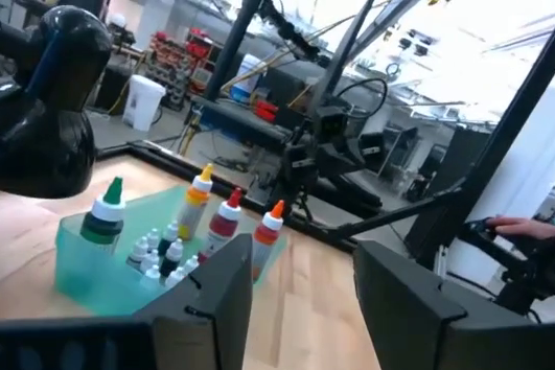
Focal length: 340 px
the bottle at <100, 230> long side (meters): 0.071
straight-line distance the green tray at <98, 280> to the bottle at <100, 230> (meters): 0.048
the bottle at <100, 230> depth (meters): 0.333
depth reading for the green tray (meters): 0.322
